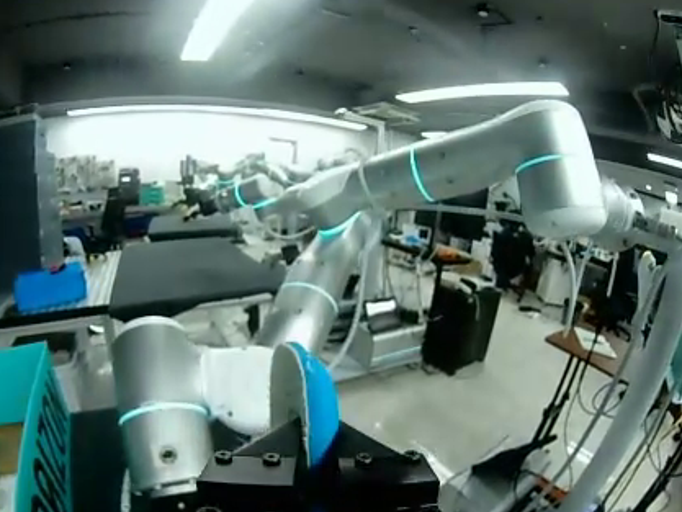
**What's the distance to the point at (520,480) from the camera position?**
0.9 m

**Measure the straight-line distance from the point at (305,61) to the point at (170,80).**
1.7 m

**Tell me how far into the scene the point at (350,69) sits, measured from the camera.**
3.9 m

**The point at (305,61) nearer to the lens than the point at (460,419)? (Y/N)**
N

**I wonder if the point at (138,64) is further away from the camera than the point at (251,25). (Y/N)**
Y

